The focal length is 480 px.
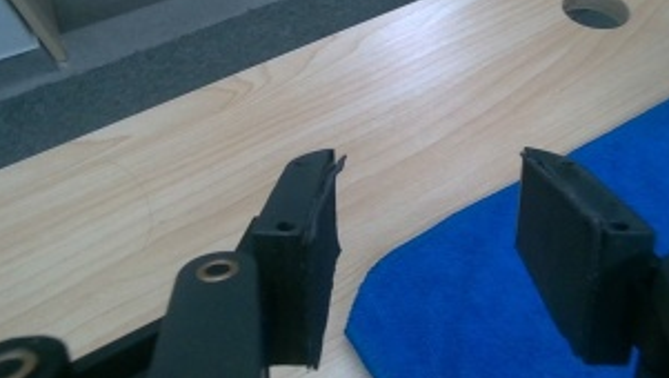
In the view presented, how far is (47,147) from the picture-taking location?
113.6cm

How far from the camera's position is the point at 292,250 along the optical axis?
0.242ft

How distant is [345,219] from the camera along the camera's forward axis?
0.258 m

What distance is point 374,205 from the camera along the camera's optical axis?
26.1cm

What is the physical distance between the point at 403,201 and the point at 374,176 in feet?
0.076

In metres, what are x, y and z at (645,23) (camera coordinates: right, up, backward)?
(0.226, 0.120, -0.324)

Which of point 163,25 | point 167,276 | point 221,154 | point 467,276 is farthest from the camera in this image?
point 163,25

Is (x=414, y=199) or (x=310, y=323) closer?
(x=310, y=323)

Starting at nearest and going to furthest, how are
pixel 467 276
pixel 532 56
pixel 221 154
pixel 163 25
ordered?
pixel 467 276 < pixel 221 154 < pixel 532 56 < pixel 163 25

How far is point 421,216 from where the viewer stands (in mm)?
253

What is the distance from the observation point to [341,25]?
4.212ft

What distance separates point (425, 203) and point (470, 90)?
9.3 centimetres

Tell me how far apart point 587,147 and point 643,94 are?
6.7 centimetres

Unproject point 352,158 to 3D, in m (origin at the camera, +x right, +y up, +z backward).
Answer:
(0.011, 0.018, -0.281)

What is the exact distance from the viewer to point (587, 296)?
0.072 meters

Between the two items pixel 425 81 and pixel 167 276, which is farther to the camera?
pixel 425 81

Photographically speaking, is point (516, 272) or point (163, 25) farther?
point (163, 25)

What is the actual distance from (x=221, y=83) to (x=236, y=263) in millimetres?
277

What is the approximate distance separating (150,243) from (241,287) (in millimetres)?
213

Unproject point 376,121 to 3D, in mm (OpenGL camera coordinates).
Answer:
(27, 42, -296)

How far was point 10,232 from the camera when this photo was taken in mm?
278

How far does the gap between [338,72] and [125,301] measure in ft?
0.610

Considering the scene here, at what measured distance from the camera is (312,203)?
8.3 centimetres
